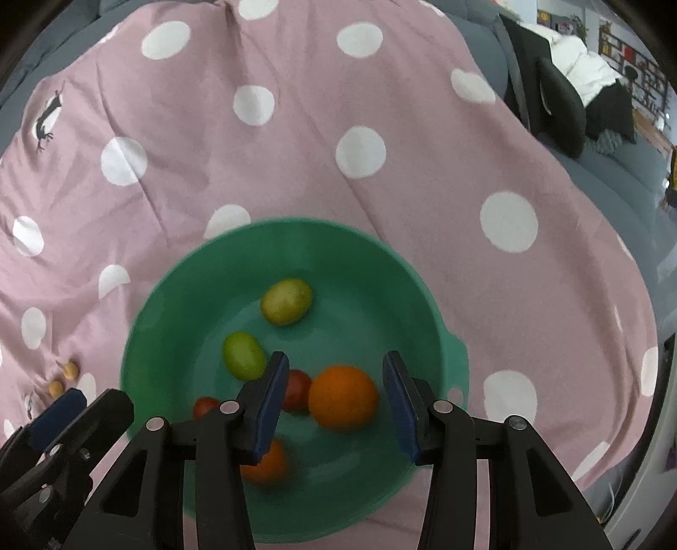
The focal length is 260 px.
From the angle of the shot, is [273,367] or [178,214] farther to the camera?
[178,214]

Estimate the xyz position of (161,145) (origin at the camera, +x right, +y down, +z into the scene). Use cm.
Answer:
(-22.7, -17.2, 25.1)

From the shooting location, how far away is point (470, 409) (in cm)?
18.3

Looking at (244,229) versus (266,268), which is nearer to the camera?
(244,229)

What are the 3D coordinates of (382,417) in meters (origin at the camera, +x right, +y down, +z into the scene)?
(0.030, 0.095, 0.156)

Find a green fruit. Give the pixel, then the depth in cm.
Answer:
[244,355], 17.7 cm

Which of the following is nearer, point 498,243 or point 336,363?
point 336,363

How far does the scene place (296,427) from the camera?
16.7 cm

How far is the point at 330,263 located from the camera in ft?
0.668

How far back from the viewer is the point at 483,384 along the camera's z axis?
19.2 cm

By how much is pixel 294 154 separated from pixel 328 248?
0.201 metres

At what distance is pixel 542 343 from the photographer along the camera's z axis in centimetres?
19.0

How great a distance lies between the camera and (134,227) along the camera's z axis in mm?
278

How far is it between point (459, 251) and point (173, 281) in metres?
0.270

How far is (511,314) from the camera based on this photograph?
21.3 cm

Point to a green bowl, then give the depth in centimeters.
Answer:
(296, 222), 19.0 centimeters

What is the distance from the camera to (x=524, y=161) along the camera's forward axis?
224mm

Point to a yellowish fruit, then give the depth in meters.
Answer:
[286,302], 0.203 meters

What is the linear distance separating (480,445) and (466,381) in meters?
0.056

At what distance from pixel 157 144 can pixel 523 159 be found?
1.463ft
